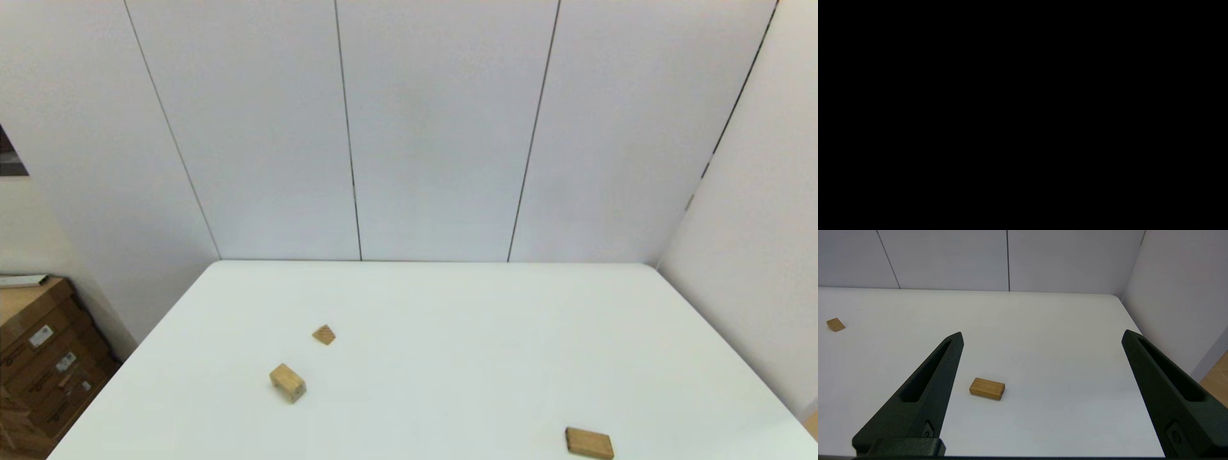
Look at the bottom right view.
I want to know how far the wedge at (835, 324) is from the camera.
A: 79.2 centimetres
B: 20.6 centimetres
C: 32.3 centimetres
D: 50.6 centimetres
D
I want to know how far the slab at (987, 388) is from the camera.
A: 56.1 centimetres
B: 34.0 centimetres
B
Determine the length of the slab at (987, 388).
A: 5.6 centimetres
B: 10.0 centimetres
A
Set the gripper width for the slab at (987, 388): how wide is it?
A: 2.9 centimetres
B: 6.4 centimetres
A
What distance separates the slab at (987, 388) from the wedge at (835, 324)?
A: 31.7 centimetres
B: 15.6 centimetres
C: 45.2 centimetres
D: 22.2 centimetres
C
